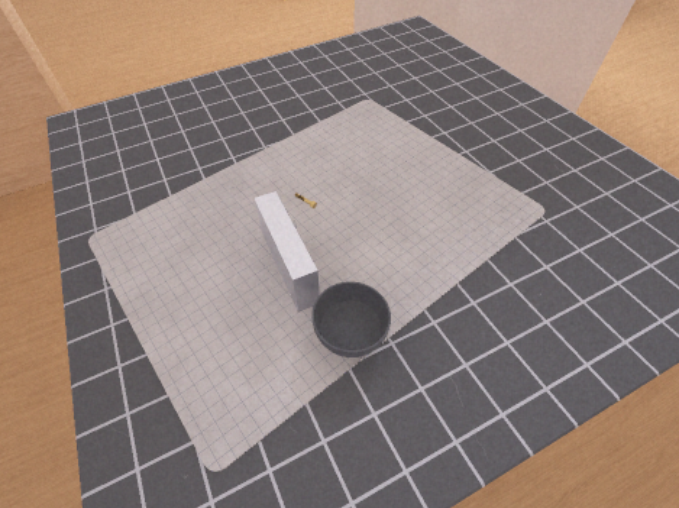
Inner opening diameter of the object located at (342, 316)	2.7 inches
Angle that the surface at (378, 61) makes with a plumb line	90°
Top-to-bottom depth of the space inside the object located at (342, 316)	0.9 inches
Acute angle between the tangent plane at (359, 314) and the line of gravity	90°
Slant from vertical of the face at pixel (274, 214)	90°
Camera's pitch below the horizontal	53°
